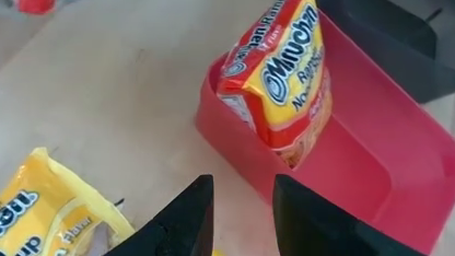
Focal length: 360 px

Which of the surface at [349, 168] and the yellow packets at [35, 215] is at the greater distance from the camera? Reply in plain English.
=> The farther one is the surface at [349, 168].
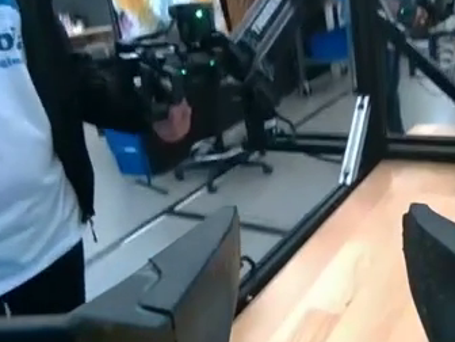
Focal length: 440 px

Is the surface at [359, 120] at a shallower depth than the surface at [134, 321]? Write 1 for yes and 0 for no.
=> 0
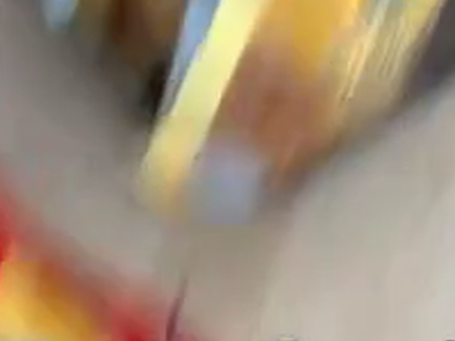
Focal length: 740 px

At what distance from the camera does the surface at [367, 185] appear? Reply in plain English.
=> Roughly 321 mm from the viewpoint.
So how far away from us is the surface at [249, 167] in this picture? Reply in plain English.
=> Somewhere near 205 mm.
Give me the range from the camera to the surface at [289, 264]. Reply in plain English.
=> Roughly 304 mm from the viewpoint.
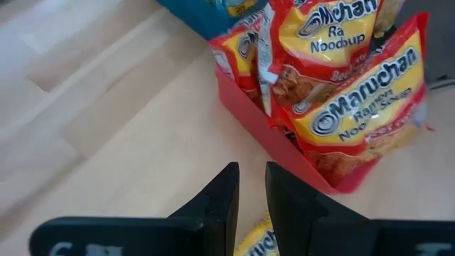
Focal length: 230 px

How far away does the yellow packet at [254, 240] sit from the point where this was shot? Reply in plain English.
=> Around 209 mm.
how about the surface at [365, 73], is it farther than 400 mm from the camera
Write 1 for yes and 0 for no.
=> 0
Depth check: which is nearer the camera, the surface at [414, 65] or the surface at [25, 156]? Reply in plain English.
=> The surface at [414, 65].
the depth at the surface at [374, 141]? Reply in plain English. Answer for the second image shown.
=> Around 698 mm.
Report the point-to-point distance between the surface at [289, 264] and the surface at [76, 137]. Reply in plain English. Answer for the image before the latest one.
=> Somewhere around 99 mm.
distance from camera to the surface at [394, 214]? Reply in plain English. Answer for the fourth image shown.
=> It's 267 mm away.
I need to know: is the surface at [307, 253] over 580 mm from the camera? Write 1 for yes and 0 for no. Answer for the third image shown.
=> 0
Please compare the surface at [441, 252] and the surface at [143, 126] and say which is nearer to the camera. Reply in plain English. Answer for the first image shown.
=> Pretty sure it's the surface at [143, 126].
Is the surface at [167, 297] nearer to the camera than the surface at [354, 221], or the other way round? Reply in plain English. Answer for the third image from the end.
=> The surface at [167, 297], it seems.
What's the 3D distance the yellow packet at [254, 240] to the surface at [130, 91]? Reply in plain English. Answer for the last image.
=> Roughly 216 mm.
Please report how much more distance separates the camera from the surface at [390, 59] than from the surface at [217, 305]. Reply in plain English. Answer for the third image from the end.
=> It's 562 mm farther away.
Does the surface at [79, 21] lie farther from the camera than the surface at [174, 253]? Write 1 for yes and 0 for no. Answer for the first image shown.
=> 1
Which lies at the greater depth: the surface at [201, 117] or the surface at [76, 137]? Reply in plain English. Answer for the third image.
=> Farther: the surface at [76, 137]
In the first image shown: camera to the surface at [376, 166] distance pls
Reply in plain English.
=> Approximately 329 mm.
